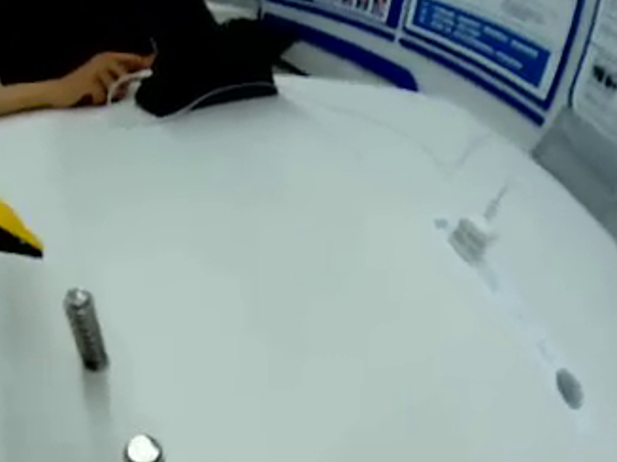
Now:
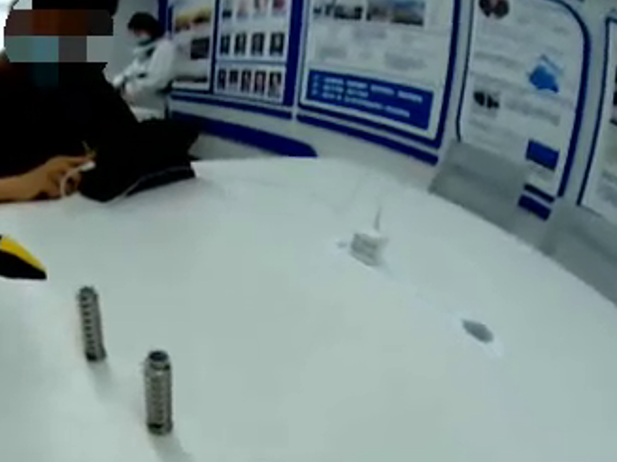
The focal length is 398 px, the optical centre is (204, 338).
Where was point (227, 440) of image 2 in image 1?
out of view
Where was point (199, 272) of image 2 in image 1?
[257, 237]
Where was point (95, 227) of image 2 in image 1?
[143, 146]
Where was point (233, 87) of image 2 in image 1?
out of view
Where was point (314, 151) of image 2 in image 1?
[414, 81]
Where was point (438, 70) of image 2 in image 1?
[558, 31]
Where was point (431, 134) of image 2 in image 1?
[541, 94]
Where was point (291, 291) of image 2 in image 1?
[370, 287]
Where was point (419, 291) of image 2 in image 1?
[520, 313]
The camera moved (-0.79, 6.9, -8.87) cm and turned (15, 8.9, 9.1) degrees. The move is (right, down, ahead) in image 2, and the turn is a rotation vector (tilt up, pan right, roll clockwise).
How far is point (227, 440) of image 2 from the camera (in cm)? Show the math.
In image 1: out of view, so can't triangulate
Depth ~ 23.9 cm
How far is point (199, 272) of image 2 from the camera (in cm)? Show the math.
In image 1: (257, 237)
Lens distortion: small
With the camera's turn undone = (257, 237) rotated by (-15, -8.9, -9.1) degrees = (186, 341)
Shift in y = 341 - 272 = 69 px
Pixels from centre = 341 - 338 = 3 px
Depth = (focal length * move down - pixels from centre * move ahead) / shift = (398 * 6.9 - 3 * (-8.87)) / 69 = (2746.2 - (-26.61)) / 69 = 2772.81 / 69 = 40.2 cm
